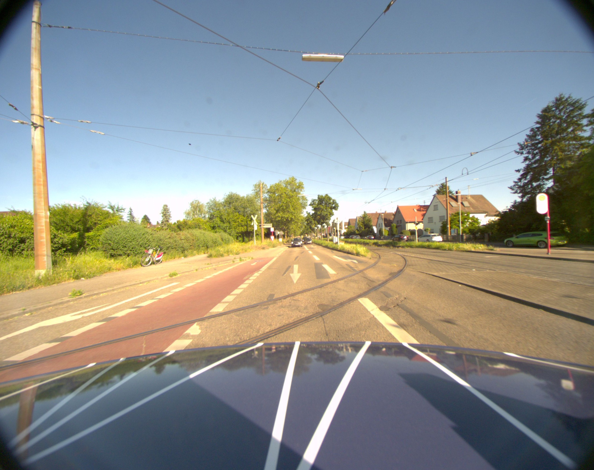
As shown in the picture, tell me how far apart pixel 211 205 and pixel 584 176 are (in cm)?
4407

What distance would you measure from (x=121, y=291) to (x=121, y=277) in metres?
2.84

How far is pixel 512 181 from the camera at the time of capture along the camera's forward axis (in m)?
48.7

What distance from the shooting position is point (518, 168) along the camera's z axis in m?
49.7

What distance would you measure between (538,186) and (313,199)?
48860 mm

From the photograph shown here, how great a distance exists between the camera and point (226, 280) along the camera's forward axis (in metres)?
8.66

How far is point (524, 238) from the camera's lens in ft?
63.2

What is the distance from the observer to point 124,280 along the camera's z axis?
8631 millimetres

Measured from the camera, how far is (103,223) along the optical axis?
16.1 m

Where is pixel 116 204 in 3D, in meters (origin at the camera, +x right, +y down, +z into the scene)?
(-14.90, -2.68, 17.12)

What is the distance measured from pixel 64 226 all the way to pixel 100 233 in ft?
5.72

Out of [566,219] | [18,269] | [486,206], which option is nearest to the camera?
[18,269]

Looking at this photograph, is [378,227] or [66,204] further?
[378,227]

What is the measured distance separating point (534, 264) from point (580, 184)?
61.7 ft

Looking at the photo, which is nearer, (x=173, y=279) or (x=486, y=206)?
(x=173, y=279)

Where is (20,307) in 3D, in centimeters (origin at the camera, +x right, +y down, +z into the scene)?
(-721, 183, 543)

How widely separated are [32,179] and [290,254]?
15869mm

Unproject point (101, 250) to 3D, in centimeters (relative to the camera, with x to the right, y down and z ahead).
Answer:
(-1145, 78, 1214)

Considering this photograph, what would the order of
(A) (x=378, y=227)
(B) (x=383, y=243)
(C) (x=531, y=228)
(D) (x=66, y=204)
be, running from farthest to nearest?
1. (A) (x=378, y=227)
2. (B) (x=383, y=243)
3. (C) (x=531, y=228)
4. (D) (x=66, y=204)

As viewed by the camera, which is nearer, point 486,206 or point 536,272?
point 536,272

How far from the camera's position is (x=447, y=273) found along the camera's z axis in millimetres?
8161

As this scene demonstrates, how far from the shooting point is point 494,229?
26835 millimetres

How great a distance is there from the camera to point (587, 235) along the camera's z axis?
17.6 meters
